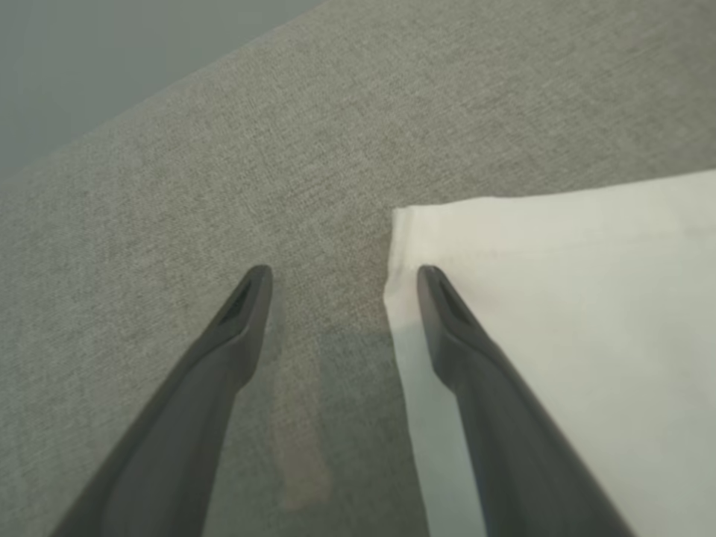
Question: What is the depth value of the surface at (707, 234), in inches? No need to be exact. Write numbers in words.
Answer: four inches

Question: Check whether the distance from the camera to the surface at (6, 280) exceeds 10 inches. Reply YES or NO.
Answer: NO

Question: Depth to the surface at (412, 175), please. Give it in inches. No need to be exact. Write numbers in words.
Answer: five inches

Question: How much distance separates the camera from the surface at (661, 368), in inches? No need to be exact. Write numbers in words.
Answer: four inches

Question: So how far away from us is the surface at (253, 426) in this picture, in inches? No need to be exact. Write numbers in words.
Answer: four inches

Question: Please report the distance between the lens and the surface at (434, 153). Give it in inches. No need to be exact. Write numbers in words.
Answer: five inches

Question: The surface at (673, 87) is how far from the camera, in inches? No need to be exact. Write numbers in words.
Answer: five inches

